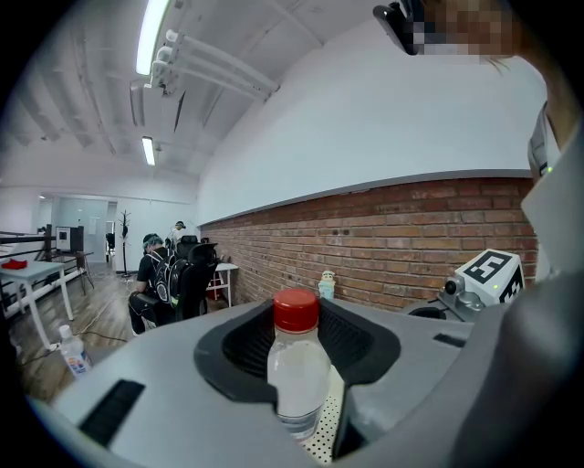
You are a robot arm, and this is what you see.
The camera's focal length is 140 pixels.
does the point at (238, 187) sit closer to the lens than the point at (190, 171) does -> Yes.
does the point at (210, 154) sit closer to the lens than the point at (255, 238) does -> No.
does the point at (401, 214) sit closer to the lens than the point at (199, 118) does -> Yes.
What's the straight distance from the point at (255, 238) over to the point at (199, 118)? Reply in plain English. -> I'd say 2.4 m.
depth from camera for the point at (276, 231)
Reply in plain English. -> The depth is 1.2 m.
